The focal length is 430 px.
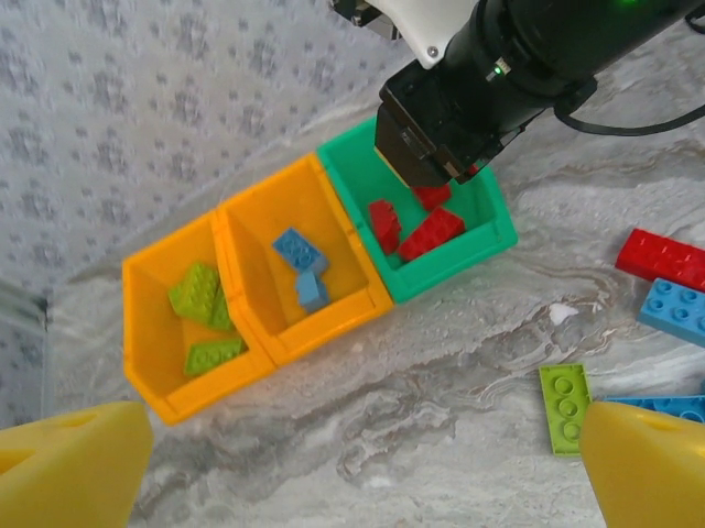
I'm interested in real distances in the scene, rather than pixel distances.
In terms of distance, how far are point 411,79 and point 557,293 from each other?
23.6cm

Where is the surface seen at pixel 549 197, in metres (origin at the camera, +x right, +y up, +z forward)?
(0.184, 0.065, 0.415)

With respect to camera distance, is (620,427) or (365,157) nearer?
(620,427)

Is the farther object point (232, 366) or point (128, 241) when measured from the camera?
point (128, 241)

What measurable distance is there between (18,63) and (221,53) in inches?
8.18

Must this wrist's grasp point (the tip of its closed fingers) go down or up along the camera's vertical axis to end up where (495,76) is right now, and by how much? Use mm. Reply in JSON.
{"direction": "up", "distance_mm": 118}

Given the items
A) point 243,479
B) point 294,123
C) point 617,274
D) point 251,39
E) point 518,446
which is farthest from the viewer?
point 294,123

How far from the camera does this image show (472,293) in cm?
39.2

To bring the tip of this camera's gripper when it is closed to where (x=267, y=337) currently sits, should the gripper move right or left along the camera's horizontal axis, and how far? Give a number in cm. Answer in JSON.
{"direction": "left", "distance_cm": 8.1}

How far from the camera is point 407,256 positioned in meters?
0.410

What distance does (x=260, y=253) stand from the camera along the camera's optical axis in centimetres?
47.8

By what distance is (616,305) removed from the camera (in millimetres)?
344

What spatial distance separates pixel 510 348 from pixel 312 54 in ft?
1.459

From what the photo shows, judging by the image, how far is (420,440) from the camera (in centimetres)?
34.5

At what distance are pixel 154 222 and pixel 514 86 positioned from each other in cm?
57.0

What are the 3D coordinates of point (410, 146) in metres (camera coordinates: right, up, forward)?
(0.030, 0.068, 0.249)

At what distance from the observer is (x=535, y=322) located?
0.359 m

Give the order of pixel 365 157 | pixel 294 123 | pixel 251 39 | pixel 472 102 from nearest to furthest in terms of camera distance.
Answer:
pixel 472 102 < pixel 365 157 < pixel 251 39 < pixel 294 123

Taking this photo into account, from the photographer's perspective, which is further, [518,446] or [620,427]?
[518,446]

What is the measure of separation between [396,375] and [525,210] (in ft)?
0.660

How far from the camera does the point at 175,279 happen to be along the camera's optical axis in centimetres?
49.8

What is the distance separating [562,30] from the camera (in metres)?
0.156

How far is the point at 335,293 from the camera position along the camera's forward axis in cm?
44.1

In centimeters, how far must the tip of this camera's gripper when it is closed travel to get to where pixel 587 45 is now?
15.7

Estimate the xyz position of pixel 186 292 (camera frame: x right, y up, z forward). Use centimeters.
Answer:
(-18.8, -3.0, 47.3)

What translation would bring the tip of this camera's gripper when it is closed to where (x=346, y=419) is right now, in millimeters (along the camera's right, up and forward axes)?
(-11, -99, 281)

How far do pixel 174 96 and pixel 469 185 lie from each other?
37.9cm
